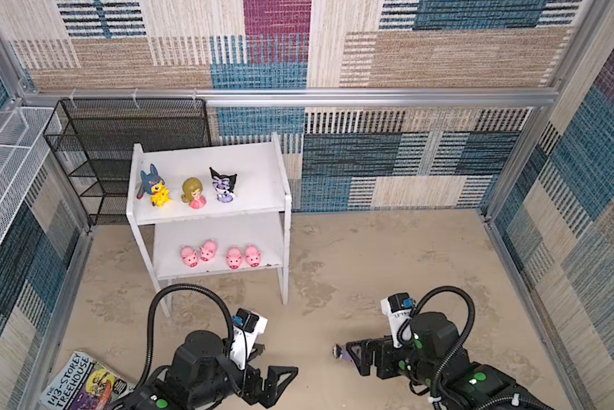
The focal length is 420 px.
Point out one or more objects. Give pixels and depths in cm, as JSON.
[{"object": "black purple bat toy", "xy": [223, 184], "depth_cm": 74.6}, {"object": "yellow blue pokemon toy", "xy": [152, 185], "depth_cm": 75.0}, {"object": "olive green figure toy", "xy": [191, 187], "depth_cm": 75.2}, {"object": "black wire mesh rack", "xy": [95, 140], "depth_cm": 106.4}]
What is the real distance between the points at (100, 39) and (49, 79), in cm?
16.3
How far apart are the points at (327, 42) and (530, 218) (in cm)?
68.6
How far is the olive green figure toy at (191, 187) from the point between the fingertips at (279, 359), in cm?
34.9
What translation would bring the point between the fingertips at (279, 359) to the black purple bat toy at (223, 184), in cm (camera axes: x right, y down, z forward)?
-9.8, -31.5, -3.3
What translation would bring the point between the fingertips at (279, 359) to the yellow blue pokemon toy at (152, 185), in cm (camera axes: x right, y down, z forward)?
-22.4, -31.5, -2.9
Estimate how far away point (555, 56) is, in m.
0.921
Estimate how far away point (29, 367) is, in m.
0.983
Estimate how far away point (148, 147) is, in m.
0.890
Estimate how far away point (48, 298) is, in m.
1.080
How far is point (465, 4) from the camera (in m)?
0.833
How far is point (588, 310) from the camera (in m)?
0.899
